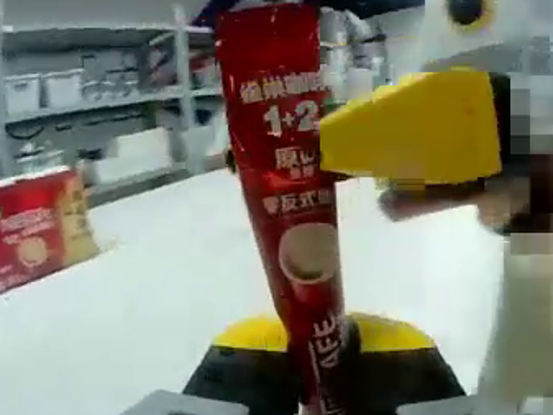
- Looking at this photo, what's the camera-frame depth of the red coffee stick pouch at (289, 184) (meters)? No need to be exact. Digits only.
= 0.08
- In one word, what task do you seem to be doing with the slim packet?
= Grasping
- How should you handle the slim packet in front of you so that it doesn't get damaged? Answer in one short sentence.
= Grip it gently so it doesn't tear or burst.
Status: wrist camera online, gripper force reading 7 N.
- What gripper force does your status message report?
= 7 N
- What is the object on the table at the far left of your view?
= a red Nescafé package
